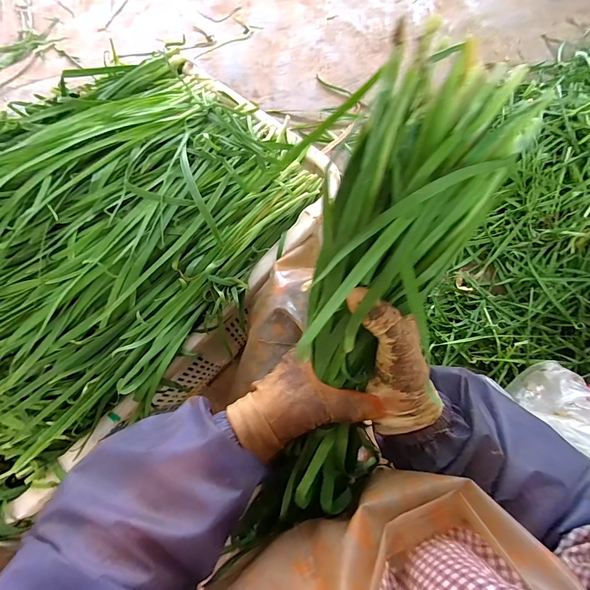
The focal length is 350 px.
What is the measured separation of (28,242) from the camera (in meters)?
0.411

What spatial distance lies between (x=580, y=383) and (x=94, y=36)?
1.679 meters

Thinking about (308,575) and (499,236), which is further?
(499,236)

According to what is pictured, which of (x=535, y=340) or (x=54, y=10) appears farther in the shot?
(x=54, y=10)

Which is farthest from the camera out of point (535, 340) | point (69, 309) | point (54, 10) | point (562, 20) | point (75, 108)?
point (54, 10)

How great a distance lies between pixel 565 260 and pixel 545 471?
735mm

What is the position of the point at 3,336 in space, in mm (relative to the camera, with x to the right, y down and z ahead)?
(-324, 46, 383)

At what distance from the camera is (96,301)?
0.422 m

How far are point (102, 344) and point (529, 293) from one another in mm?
892

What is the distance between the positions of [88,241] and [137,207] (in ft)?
0.242

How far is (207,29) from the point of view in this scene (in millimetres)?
1170

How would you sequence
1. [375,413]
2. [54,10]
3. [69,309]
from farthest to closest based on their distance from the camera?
[54,10]
[69,309]
[375,413]

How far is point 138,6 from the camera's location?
1231 mm

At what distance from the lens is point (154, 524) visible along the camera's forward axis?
237mm

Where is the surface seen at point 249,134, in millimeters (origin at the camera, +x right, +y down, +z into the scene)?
(-69, -246, 528)

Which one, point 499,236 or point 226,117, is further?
point 499,236

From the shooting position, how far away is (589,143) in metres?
0.792

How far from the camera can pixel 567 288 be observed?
0.801 metres

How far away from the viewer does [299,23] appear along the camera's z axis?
118.1 cm

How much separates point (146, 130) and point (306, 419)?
47.3 centimetres

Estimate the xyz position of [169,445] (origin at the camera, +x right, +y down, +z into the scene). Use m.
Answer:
(-0.093, 0.111, 0.255)

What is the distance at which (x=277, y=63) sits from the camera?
3.713 feet

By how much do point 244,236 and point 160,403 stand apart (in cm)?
31.6
